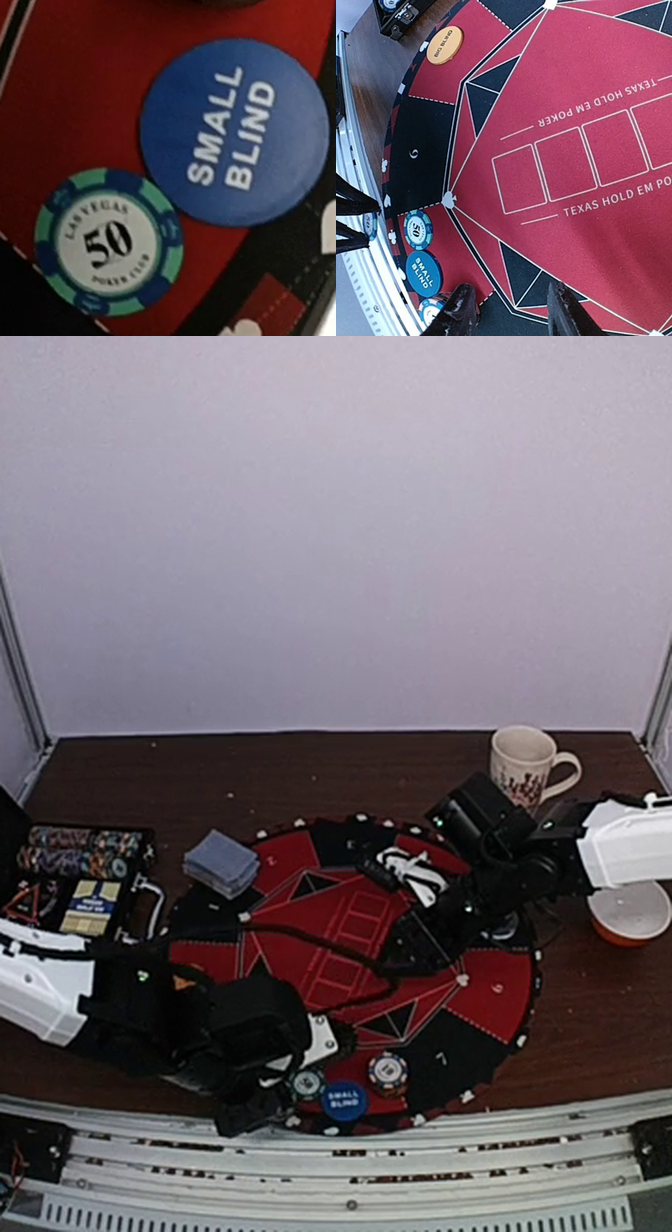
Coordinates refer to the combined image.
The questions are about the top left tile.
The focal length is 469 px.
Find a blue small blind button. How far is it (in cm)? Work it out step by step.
Pixel: (233, 133)
Edge pixels: (140, 133), (329, 133)
Span in pixels = 329 - 140 = 189 px
Physical span ≈ 4.9 cm
Depth = focal length · physical span / span in pixels = 469 · 4.9 / 189 = 12.2 cm
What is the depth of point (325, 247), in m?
0.121
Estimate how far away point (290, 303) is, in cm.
12.2
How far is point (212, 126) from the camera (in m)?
0.118
